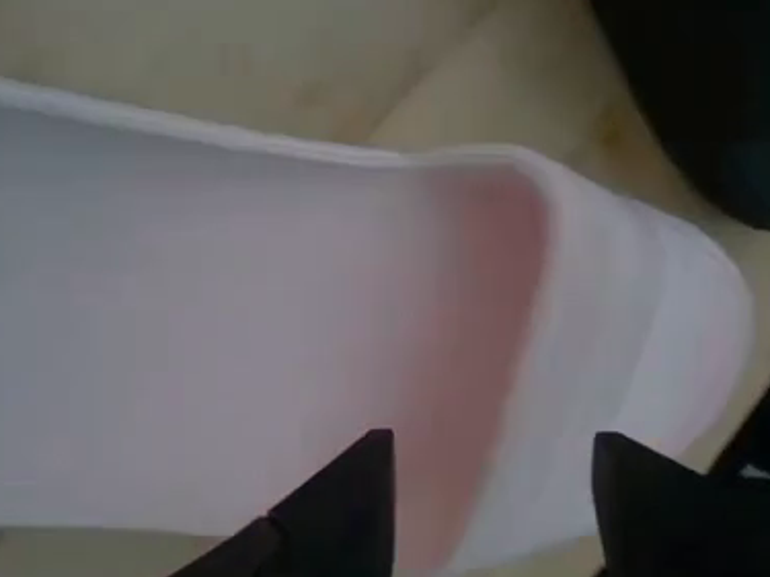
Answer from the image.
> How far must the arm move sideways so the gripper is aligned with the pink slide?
Left by 80 millimeters.
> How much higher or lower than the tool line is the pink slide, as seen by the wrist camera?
Up by 17 millimeters.
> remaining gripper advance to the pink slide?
About 43 millimeters.
